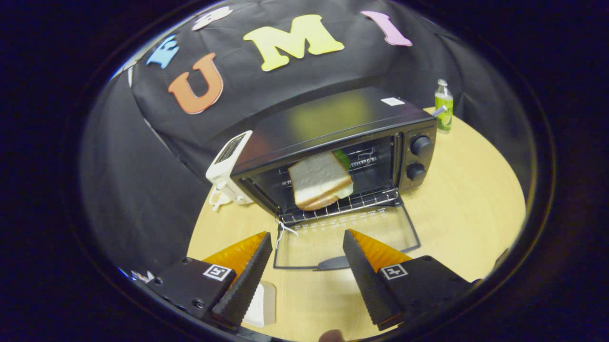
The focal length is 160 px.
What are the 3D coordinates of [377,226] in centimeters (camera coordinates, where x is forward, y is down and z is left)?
(24.4, 10.0, -12.1)

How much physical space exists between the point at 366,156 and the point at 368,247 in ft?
0.863

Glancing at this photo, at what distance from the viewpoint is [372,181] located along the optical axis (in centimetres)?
30.6

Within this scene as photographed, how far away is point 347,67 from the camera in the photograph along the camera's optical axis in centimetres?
42.0

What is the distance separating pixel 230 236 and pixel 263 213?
0.117m

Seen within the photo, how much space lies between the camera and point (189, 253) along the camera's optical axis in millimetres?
321

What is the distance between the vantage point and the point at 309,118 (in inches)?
9.20

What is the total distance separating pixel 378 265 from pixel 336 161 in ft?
0.666

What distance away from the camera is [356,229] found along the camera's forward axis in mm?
256

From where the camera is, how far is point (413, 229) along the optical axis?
20.9 centimetres

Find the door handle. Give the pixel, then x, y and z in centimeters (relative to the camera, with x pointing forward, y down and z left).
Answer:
[333, 262], at (20.2, 15.0, -3.8)

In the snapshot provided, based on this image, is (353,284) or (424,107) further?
(424,107)

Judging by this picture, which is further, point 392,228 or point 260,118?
point 260,118

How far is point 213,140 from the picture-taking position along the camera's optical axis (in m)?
0.590

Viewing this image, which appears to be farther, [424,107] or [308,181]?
[424,107]

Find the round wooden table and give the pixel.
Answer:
[466, 199]

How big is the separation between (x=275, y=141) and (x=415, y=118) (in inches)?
7.55

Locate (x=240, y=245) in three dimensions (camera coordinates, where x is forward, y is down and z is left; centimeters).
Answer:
(10.9, 6.5, 5.6)

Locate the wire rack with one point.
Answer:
[352,204]

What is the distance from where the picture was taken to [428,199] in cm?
23.5

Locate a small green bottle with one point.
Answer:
(443,107)

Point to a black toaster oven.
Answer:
(333, 128)
